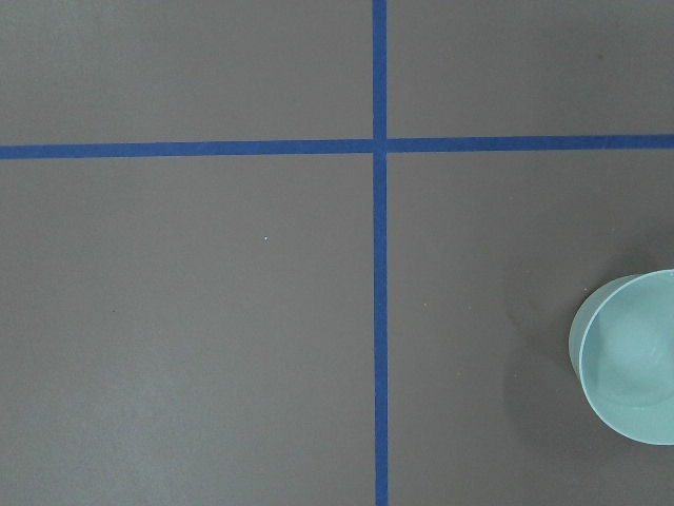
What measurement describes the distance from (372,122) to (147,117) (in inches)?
6.59

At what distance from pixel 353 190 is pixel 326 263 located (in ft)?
0.191

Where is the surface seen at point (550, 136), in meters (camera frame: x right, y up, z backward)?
(0.154, 0.086, -0.353)

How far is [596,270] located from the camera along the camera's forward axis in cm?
36.3

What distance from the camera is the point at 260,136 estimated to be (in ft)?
1.192

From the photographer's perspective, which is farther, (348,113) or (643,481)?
(643,481)

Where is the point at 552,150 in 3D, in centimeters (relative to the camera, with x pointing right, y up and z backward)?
(15.6, 7.6, -35.4)

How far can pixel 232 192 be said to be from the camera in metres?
0.369

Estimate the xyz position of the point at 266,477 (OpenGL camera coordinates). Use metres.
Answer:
(-0.057, -0.179, -0.395)

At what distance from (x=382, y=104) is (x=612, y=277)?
0.213 meters

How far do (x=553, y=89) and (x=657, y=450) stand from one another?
0.946 ft

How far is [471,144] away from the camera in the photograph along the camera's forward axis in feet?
1.170

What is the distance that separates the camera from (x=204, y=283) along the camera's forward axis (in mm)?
379

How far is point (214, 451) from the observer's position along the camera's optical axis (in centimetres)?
39.5

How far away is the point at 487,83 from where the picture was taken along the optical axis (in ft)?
1.151

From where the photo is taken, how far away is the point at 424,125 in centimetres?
35.7

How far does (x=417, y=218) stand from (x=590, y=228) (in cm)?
12.7

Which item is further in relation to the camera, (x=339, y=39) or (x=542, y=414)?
(x=542, y=414)

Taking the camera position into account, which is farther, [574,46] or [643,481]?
[643,481]

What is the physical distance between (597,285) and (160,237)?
1.090 feet

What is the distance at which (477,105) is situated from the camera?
353mm
